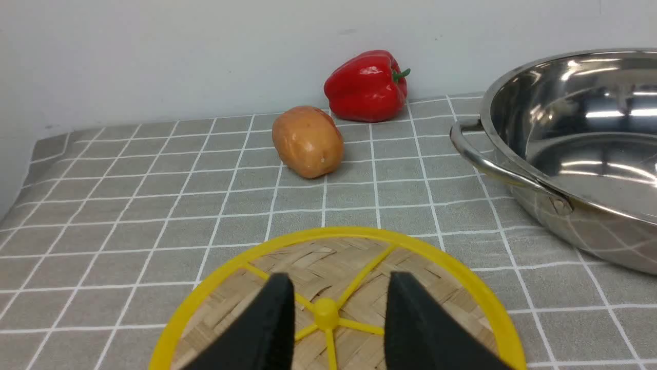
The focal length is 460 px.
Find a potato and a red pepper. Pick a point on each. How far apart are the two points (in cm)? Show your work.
Potato: pixel (307, 141), depth ≈ 41.7 cm
Red pepper: pixel (367, 86), depth ≈ 49.2 cm
Gap across the image ≈ 8.9 cm
Depth gap = 49.2 - 41.7 = 7.5 cm
Straight-line distance = √(gap across the image² + depth gap²) = √(8.9² + 7.5²) = 11.6 cm
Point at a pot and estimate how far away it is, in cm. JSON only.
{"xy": [580, 154], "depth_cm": 42.6}
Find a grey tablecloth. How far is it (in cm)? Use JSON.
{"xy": [128, 205], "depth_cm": 44.3}
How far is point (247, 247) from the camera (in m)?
0.373
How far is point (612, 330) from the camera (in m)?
0.281
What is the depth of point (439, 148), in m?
0.462
